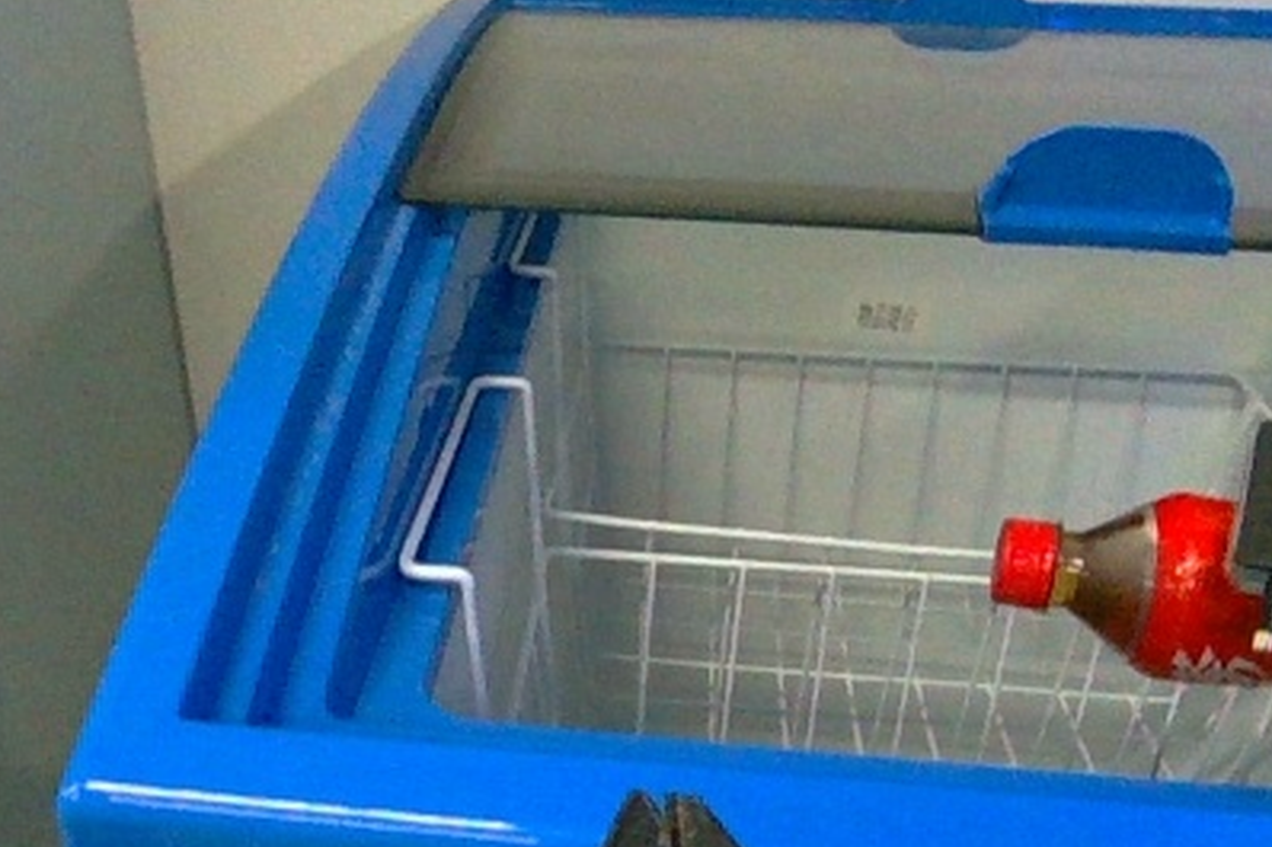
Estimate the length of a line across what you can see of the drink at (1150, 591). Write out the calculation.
Actual span ≈ 4.9 cm
Edge pixels: (1150, 503), (1150, 676)
Span in pixels = 676 - 503 = 173 px
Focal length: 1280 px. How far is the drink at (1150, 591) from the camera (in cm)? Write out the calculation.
Distance = focal length * actual span / span in pixels = 1280 * 4.9 / 173 = 36.3 cm
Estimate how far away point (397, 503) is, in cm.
37.8
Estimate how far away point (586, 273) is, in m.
0.738
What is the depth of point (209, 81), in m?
0.784
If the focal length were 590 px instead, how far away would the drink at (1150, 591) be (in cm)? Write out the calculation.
Distance = focal length * actual span / span in pixels = 590 * 4.9 / 173 = 16.7 cm
